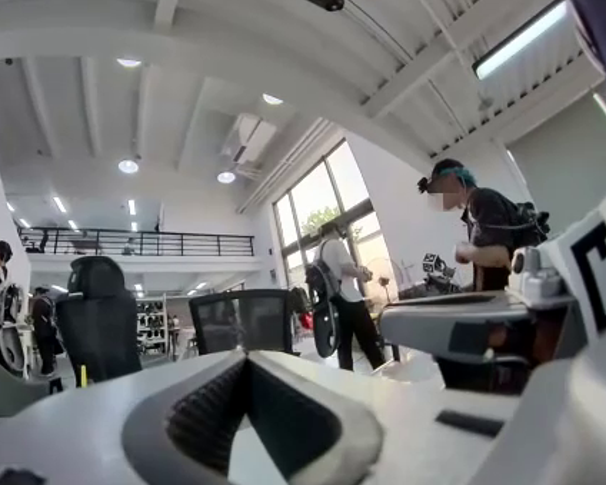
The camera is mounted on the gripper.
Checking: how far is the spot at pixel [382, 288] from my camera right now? 400.6 centimeters
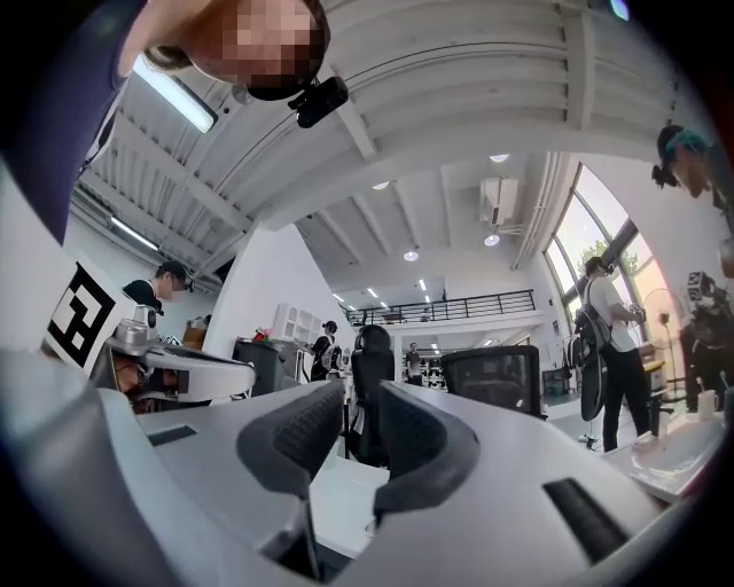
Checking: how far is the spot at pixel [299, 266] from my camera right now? 336.2 centimeters
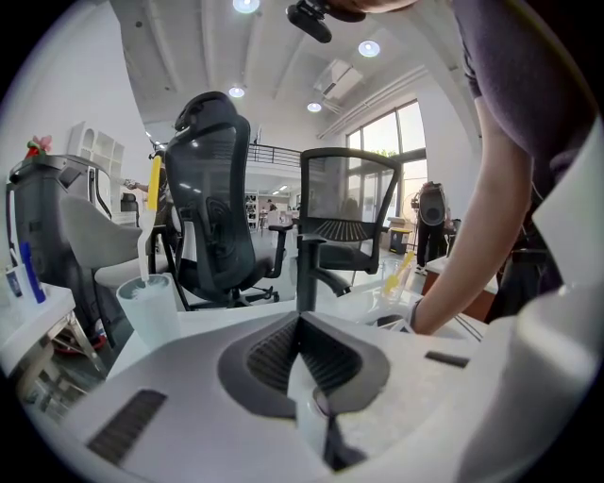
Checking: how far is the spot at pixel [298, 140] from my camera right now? 509.6 centimeters
